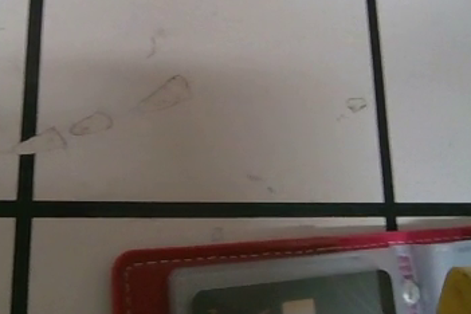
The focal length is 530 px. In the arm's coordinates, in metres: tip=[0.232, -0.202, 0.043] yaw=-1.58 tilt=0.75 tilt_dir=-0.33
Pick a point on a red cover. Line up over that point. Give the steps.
Red cover: pixel (141, 309)
Where the gripper would land: (140, 277)
Offset right in the picture ≈ 0.000 m
Offset up in the picture ≈ -0.007 m
Picture right, in the arm's axes = (cos(yaw), sin(yaw)) = (cos(-1.58), sin(-1.58)) = (-0.009, -1.000)
Picture up, in the arm's axes = (-sin(yaw), cos(yaw)) = (1.000, -0.009)
Move = offset right × picture right + offset up × picture up = 0.000 × (-0.009, -1.000) + (-0.007) × (1.000, -0.009) = (-0.007, 0.000) m
New position = tip + move = (0.232, -0.202) + (-0.007, 0.000) = (0.225, -0.202) m
Length of the move = √((-0.007)² + 0.000²) = 0.007 m
Lined up already (within 0.02 m)? 0.007 < 0.02, so yes
